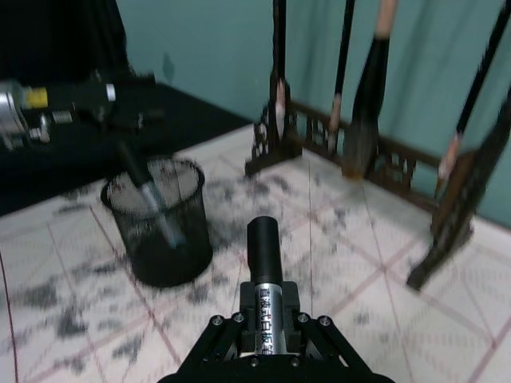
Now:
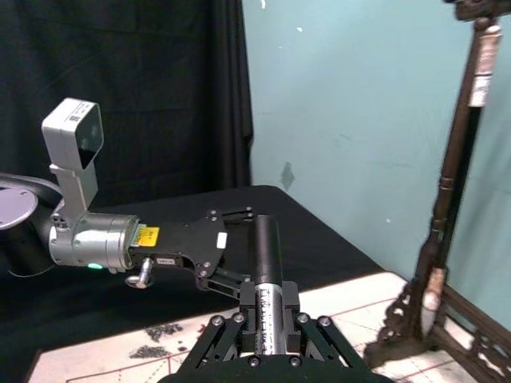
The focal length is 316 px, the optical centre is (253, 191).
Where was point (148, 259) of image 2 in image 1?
[43, 114]
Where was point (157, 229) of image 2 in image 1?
[44, 90]
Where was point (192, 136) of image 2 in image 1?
[55, 38]
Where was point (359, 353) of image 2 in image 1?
[242, 171]
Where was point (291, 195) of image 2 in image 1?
[176, 86]
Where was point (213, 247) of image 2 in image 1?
[105, 100]
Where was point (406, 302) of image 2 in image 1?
[266, 122]
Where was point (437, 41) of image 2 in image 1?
out of view
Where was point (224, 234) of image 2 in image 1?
[112, 86]
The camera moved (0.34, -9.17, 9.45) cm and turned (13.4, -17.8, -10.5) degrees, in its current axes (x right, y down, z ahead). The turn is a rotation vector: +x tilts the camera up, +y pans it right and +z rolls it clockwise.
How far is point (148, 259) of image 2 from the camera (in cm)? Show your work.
In image 1: (43, 114)
Lens distortion: small
Corrected for the turn = (43, 114) rotated by (-13.4, 17.8, 10.5) degrees = (176, 172)
Disparity in y = 172 - 259 = -87 px
Pixels from centre = 172 - 191 = -19 px
Depth = (focal length * move down - pixels from centre * move ahead) / disparity = (316 * (-9.17) - (-19) * 9.45) / (-87) = (-2897.72 - (-179.55)) / (-87) = -2718.17 / (-87) = 31.2 cm
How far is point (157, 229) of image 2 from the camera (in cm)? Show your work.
In image 1: (44, 90)
Lens distortion: small
Corrected for the turn = (44, 90) rotated by (-13.4, 17.8, 10.5) degrees = (182, 153)
Disparity in y = 153 - 229 = -76 px
Pixels from centre = 153 - 191 = -38 px
Depth = (focal length * move down - pixels from centre * move ahead) / disparity = (316 * (-9.17) - (-38) * 9.45) / (-76) = (-2897.72 - (-359.1)) / (-76) = -2538.62 / (-76) = 33.4 cm
